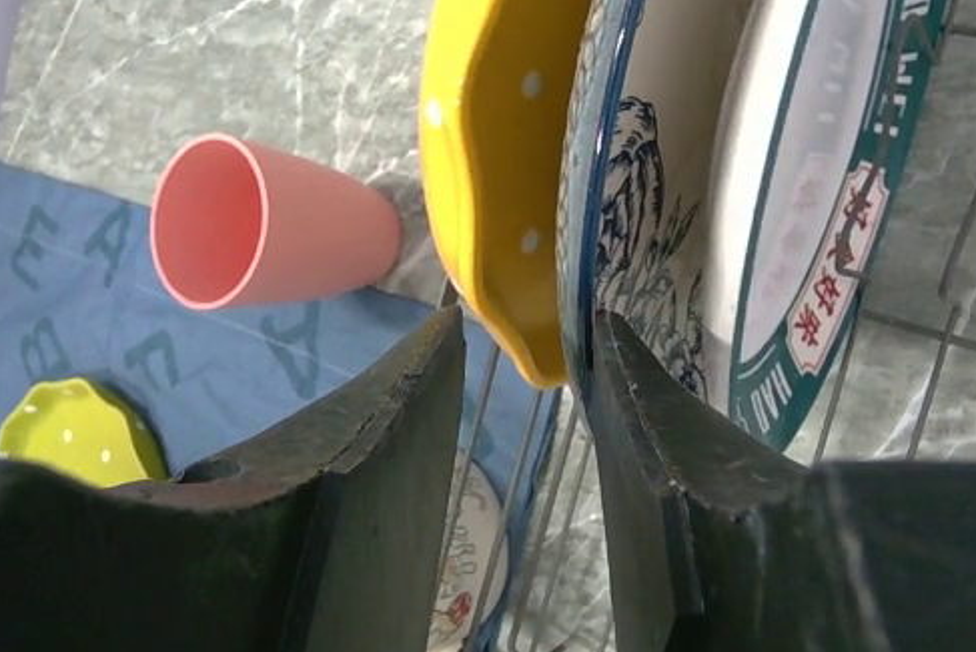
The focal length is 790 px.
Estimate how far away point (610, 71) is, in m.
0.127
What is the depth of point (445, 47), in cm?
17.7
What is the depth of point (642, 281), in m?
0.163
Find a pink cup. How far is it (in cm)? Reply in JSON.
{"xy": [237, 231], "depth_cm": 39.4}
